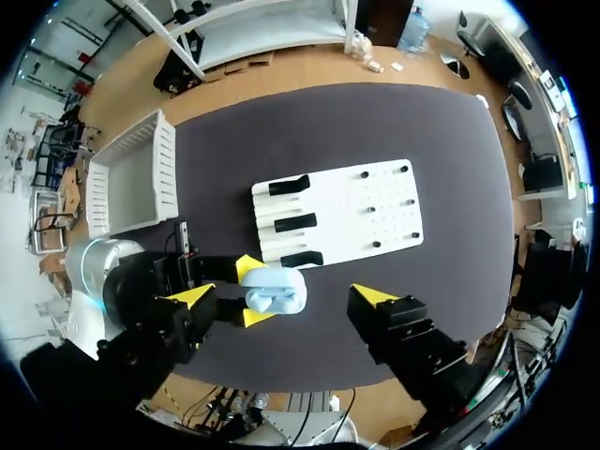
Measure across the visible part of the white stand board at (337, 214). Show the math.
True size ≈ 16.0 cm
Edge pixels: (330, 169), (345, 261)
Apparent size = sqrt((345 - 330)^2 + (261 - 169)^2) = 93 px
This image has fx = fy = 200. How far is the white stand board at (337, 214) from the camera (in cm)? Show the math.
Distance from the camera = focal length * true size / apparent size = 200 * 16.0 / 93 = 34.4 cm
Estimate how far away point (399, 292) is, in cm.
31.6
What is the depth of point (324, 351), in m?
0.333
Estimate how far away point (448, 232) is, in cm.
30.2
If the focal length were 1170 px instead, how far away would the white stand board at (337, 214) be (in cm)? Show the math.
Distance from the camera = focal length * true size / apparent size = 1170 * 16.0 / 93 = 201.3 cm
